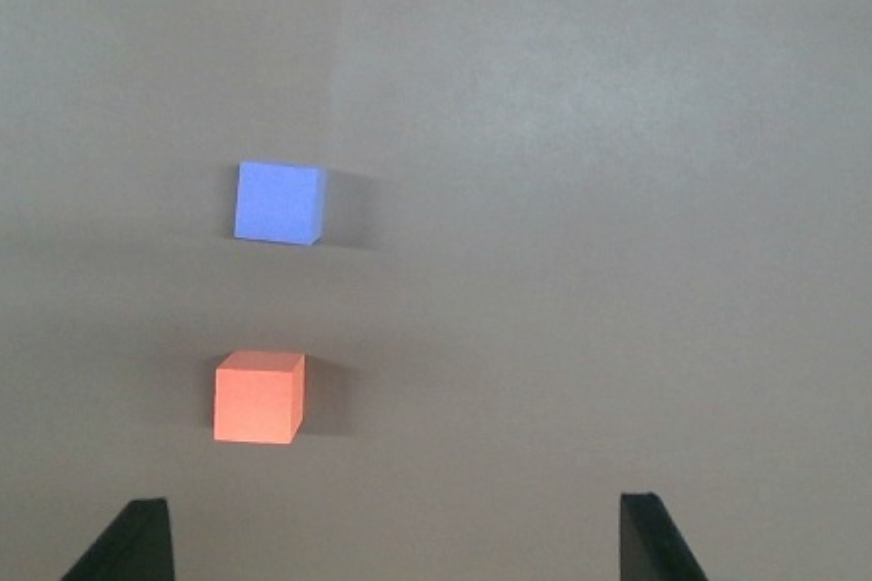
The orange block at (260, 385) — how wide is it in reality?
It measures about 6.9 cm.
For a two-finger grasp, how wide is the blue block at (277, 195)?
6.6 cm or so.
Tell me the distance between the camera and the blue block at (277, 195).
It's 59.6 cm away.
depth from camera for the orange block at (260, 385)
61.5 cm or so.
